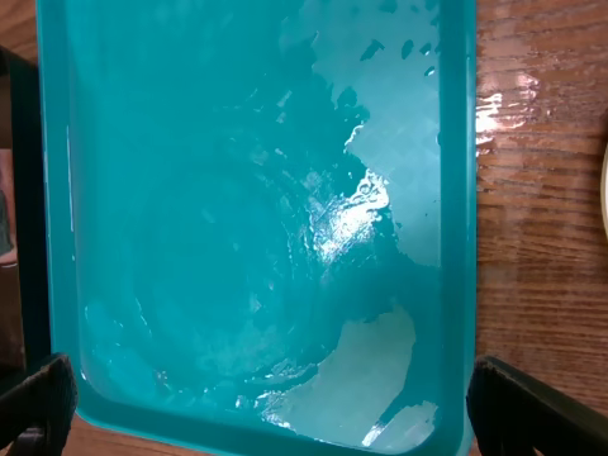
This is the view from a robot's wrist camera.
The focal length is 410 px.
Query: depth from camera for the point at column 576, row 329
Measure in cm. Number only.
Result: 21.8
Query: depth from camera for the point at column 302, row 256
Measure in cm. Number only.
Result: 25.7
Query: depth from camera for the point at column 161, row 313
Measure in cm. Number only.
Result: 29.1
Query: depth from camera for the point at column 606, row 46
Measure in cm. Number only.
Result: 21.0
Query: depth from camera for the point at column 198, row 142
Measure in cm. Number only.
Result: 27.5
Query: depth from camera for the point at column 86, row 341
Measure in cm. Number only.
Result: 31.3
